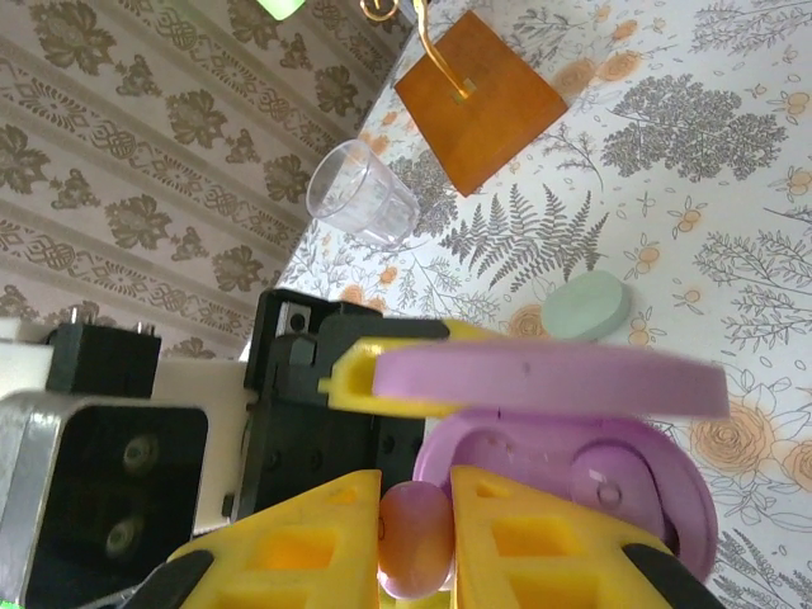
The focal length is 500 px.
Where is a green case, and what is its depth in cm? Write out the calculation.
Pixel: (584, 308)
Opposite edges: (542, 305), (629, 305)
Size in the image = 629 − 542 = 87 px
True size ≈ 5.8 cm
Distance = focal length × true size / size in the image = 500 × 5.8 / 87 = 33.3 cm
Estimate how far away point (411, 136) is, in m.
0.567
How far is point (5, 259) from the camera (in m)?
0.512
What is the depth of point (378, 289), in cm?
50.9
